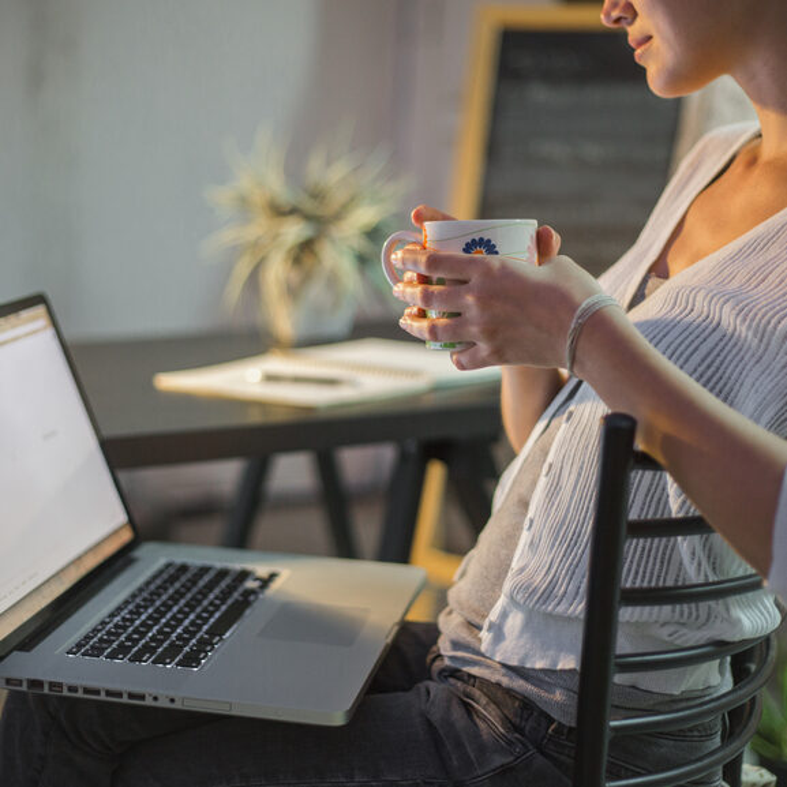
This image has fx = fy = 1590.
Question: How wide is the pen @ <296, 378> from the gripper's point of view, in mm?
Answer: 9

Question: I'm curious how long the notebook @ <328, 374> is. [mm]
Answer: 383

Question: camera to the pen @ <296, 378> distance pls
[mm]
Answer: 1734

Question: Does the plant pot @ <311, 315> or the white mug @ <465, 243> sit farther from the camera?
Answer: plant pot

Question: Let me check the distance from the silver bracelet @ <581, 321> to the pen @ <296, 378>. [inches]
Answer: 27.8

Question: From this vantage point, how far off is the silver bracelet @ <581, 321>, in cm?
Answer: 106.9

